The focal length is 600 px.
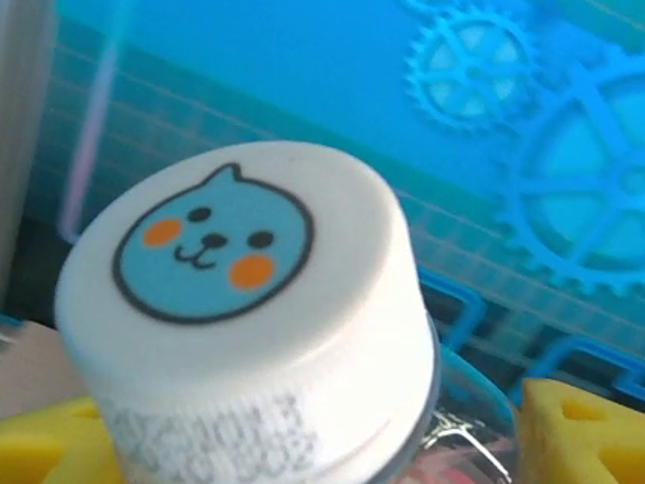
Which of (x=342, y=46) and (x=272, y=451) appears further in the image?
(x=342, y=46)

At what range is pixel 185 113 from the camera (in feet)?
1.94

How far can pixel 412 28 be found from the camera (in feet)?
1.72

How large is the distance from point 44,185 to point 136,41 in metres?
0.21

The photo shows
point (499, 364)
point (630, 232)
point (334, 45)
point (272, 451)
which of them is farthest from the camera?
point (499, 364)

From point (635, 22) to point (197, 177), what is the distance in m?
0.55

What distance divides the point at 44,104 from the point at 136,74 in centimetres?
10.8

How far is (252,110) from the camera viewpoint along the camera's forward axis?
22.90 inches

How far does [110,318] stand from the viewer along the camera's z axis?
0.211ft

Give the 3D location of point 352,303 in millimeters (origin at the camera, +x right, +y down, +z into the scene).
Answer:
(3, 6, 63)

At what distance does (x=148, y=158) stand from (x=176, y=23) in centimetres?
14.9

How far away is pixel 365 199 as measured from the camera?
7.5 cm

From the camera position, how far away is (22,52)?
54.8 cm

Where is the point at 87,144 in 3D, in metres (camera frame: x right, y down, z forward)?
(-0.248, -0.103, 0.620)

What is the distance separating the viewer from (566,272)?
0.66m

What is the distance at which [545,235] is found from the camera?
2.077 ft

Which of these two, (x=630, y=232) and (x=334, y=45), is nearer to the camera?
(x=334, y=45)

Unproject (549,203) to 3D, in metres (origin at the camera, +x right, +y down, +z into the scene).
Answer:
(0.235, -0.040, 0.612)

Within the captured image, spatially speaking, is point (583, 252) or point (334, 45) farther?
point (583, 252)

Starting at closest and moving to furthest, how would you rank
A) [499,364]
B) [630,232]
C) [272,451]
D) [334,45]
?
[272,451], [334,45], [630,232], [499,364]

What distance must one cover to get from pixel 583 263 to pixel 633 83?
204 millimetres

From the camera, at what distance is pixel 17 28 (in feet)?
1.73

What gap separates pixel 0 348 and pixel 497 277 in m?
0.59
